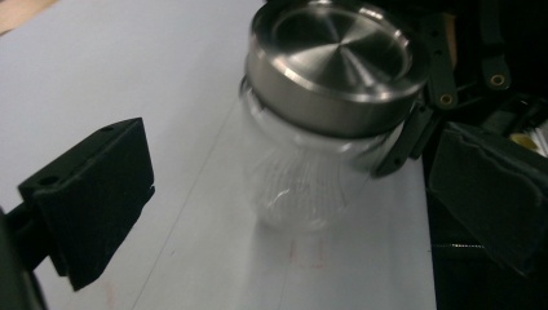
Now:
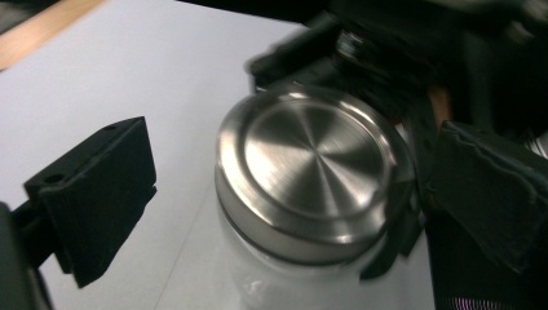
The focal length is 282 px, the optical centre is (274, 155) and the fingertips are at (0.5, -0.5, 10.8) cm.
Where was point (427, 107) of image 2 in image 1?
[438, 20]
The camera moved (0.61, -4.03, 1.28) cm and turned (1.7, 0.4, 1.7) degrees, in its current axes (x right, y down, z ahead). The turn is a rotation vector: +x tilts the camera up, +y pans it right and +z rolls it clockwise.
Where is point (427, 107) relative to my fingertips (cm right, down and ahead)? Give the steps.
Same point in image 1: (438, 20)
Lens distortion: small
Without the rotation = (438, 20) rotated by (-1.7, -0.4, -1.7) degrees = (429, 26)
Parallax in y = 26 - 107 = -81 px
Pixels from centre = 26 - 155 = -129 px
Depth = (focal length × move down - pixels from centre × move ahead) / parallax = (282 × (-4.03) - (-129) × 1.28) / (-81) = (-1136.46 - (-165.12)) / (-81) = -971.34 / (-81) = 12.0 cm
Right of the camera = (x - centre x) × depth / focal length = (427 - 274) × 12.0 / 282 = 6.5 cm
Down from the camera = (y - centre y) × depth / focal length = (107 - 155) × 12.0 / 282 = -2.0 cm
From the fingertips = (right, down, depth) - fingertips = (6.5, -2.0, 12.0) - (0.5, -0.5, 10.8) = (6.0, -1.5, 1.2) cm
Between the fingers? no
